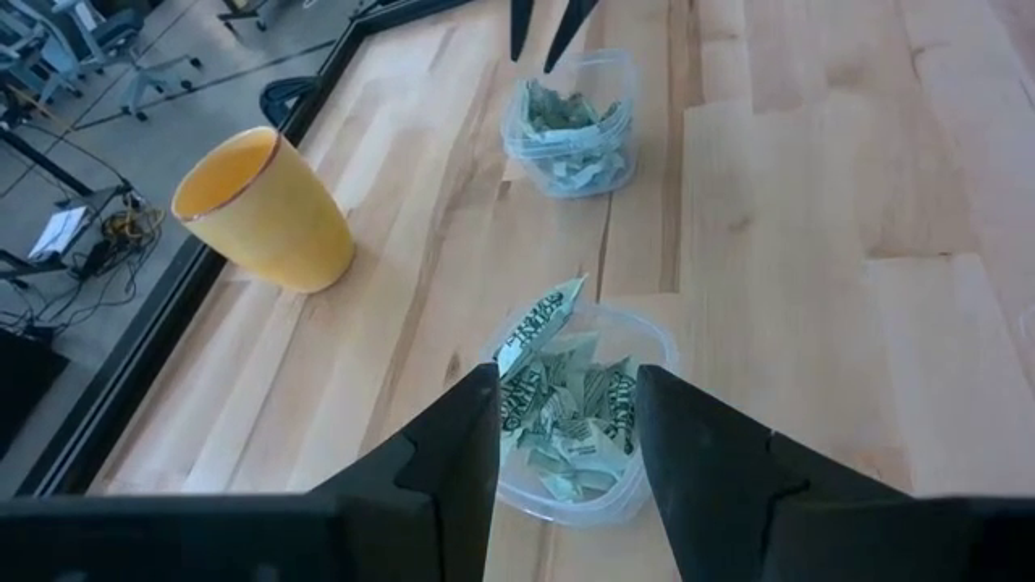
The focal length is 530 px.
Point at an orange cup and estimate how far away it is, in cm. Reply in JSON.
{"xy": [253, 202], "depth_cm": 32.2}
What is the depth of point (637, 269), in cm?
29.8
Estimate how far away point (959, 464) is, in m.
0.19
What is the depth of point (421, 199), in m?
0.42
